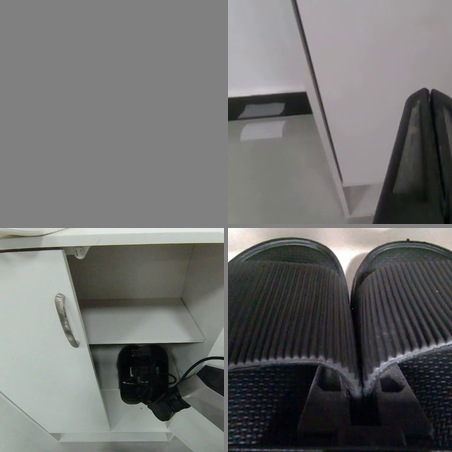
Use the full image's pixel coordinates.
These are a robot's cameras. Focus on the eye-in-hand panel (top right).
* **farther from lens, pixel <250, 91> or pixel <353, 118>:** pixel <250, 91>
* **Distance (pixel <353, 118>, pixel <254, 34>) (meters):** 0.286
* **depth of pixel <311, 36> (meters):** 0.259
* **pixel <315, 78> depth estimate (meters):** 0.297
